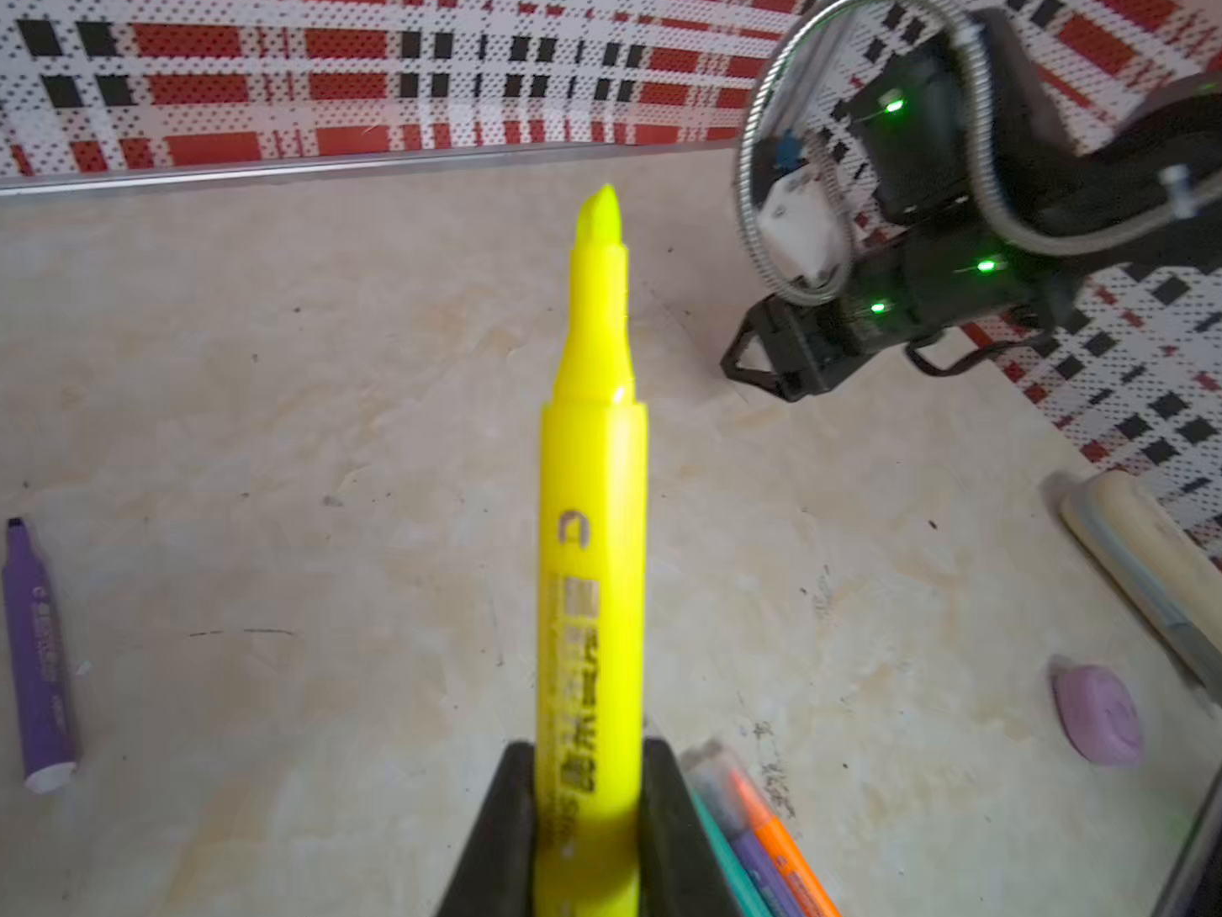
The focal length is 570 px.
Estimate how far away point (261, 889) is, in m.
0.233
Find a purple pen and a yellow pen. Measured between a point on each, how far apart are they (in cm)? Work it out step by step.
Purple pen: at (39, 652), depth: about 24.5 cm
Yellow pen: at (592, 565), depth: about 7.1 cm
Gap across the image: about 24.6 cm
Depth gap = 24.5 - 7.1 = 17.4 cm
Straight-line distance = sqrt(gap across the image^2 + depth gap^2) = sqrt(24.6^2 + 17.4^2) = 30.1 cm
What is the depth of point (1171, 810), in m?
0.376
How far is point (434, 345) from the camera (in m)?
0.410
